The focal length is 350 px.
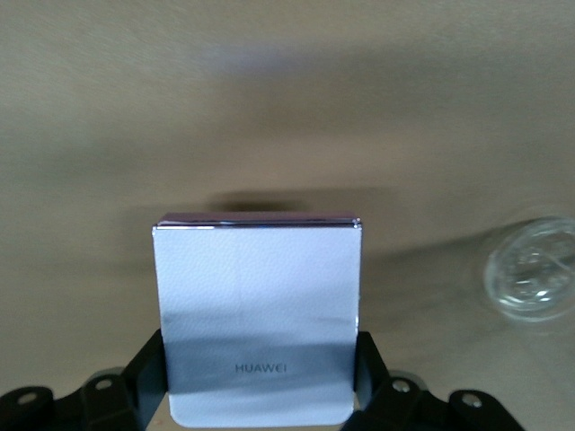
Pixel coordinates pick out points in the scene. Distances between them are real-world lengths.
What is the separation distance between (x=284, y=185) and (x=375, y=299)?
84 mm

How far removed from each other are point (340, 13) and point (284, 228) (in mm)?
93

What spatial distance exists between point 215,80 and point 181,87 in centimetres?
1.5

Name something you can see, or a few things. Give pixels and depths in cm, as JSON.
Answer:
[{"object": "phone", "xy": [260, 314], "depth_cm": 12.8}]

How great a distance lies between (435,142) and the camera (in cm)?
16.4

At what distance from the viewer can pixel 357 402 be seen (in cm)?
15.3

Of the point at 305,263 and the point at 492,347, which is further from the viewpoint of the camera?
the point at 492,347

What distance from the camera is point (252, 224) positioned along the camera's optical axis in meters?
0.123

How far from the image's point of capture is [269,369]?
132 millimetres

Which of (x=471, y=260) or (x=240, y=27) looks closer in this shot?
(x=240, y=27)

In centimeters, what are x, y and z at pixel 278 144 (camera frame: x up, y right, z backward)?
(3.4, -0.5, -16.1)

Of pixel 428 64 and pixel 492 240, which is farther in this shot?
pixel 492 240

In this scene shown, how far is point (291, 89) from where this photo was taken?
152 mm

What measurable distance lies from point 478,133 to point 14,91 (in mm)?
208

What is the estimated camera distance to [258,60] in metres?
0.147

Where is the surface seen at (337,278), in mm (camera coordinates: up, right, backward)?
(-22, 17, -126)

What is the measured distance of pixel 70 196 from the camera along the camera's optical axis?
0.165 metres

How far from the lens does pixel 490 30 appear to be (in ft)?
0.480
